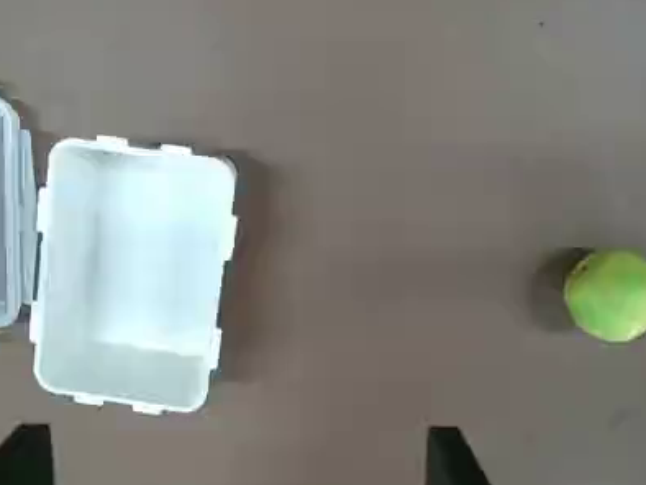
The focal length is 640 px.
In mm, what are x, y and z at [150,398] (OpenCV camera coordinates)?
(-149, 135, 541)

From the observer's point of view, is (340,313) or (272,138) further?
(340,313)

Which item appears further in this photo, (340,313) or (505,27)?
(340,313)

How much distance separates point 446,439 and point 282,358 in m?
0.52

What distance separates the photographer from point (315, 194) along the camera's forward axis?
23.88 inches

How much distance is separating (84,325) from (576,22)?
1.768 ft

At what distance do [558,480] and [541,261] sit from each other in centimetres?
23.8

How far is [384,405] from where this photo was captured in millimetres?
656

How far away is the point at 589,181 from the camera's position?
615mm

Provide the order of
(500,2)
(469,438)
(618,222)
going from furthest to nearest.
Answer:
(469,438) → (618,222) → (500,2)

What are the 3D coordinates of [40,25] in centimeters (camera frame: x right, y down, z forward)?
(-26.0, -20.0, 56.2)

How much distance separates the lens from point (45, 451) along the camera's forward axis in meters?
0.14

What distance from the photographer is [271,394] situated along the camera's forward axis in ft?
2.13

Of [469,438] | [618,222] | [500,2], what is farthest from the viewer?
[469,438]

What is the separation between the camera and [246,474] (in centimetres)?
66.7

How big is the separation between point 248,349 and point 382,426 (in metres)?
0.16

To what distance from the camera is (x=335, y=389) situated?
650 millimetres

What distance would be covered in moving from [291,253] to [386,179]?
0.12m

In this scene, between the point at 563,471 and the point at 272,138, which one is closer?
the point at 272,138

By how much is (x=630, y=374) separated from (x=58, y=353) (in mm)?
554

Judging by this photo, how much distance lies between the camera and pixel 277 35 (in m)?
0.57

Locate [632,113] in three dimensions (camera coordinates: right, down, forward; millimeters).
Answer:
(284, -119, 603)

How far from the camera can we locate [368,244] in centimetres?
61.9
